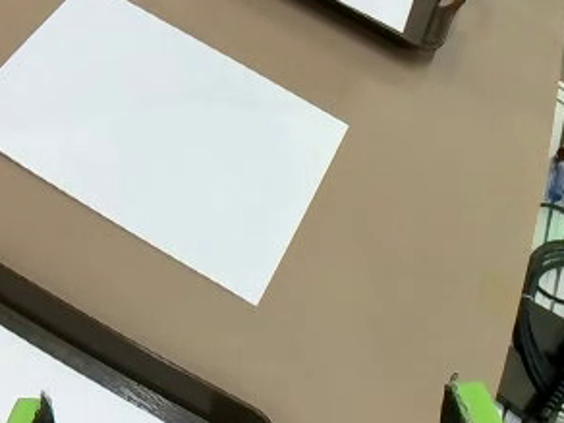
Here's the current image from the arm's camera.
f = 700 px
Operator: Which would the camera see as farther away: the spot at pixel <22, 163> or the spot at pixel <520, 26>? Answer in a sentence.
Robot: The spot at pixel <520, 26> is further.
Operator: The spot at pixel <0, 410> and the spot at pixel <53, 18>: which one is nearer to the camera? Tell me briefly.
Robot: the spot at pixel <0, 410>
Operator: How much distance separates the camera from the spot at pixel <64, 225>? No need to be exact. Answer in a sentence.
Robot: The depth is 53 cm.
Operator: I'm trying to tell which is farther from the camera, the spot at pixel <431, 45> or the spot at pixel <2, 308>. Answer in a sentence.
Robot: My answer is the spot at pixel <431, 45>.
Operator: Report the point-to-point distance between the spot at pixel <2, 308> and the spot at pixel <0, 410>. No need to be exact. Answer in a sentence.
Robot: They're about 8 cm apart.
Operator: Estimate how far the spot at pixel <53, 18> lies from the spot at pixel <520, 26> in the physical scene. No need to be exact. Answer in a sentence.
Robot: That's roughly 57 cm.
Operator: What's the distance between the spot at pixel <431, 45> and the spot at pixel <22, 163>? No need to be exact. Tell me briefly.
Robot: Looks like 43 cm.
